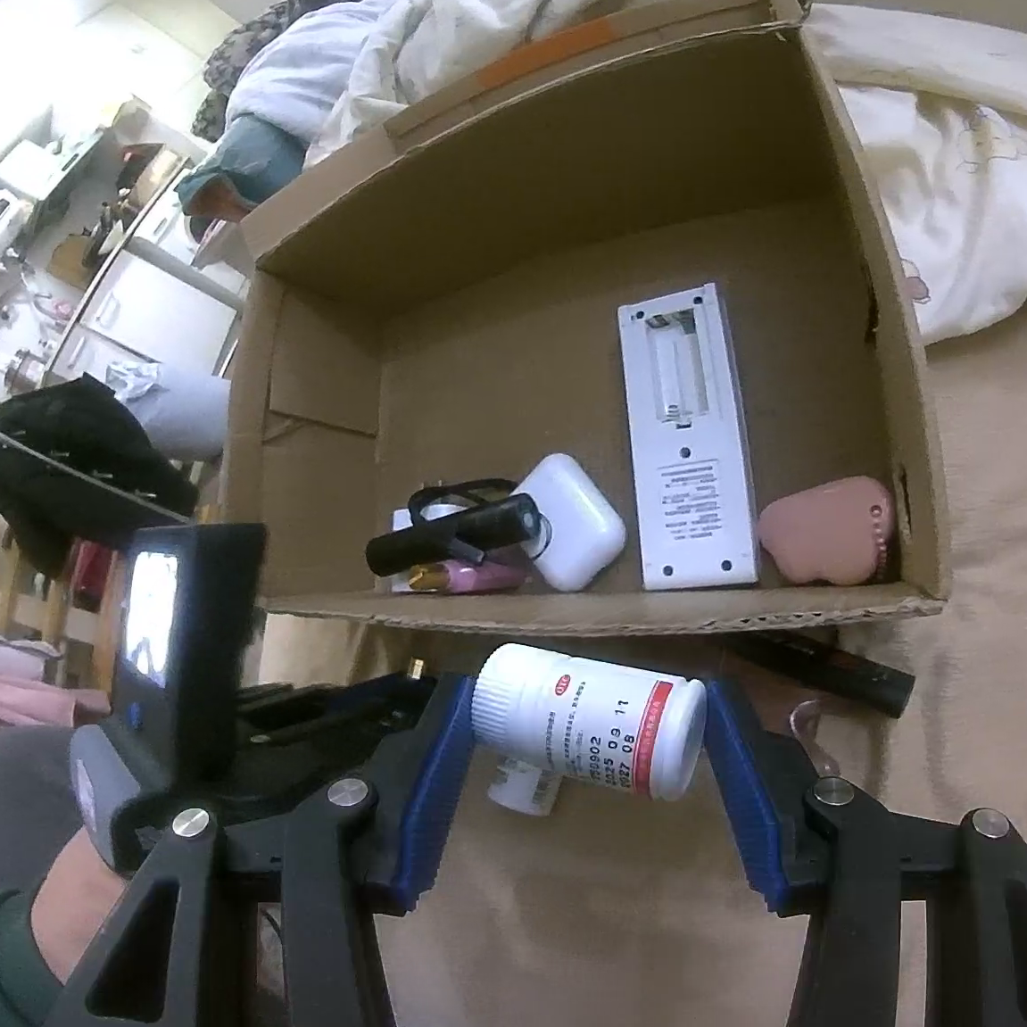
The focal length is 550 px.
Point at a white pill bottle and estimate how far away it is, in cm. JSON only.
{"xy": [614, 725], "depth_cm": 10.1}
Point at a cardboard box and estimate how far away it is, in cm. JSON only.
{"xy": [445, 274], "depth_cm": 26.7}
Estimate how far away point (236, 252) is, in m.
0.709
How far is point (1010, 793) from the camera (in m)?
0.130
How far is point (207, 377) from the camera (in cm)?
158.2
